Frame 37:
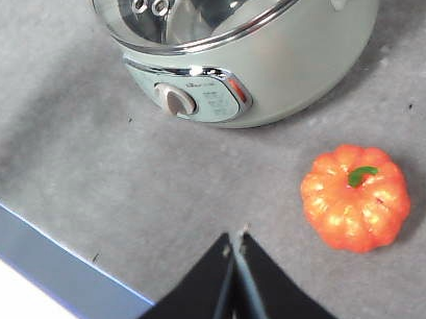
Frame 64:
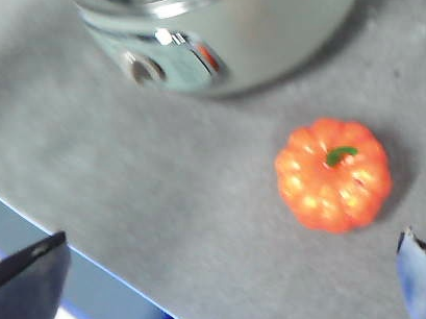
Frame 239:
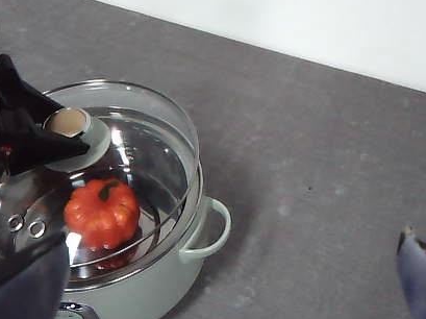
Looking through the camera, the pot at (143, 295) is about 453 millimeters away.
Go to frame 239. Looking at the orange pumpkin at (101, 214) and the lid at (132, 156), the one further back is the lid.
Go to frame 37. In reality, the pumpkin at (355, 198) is 76 millimeters wide.
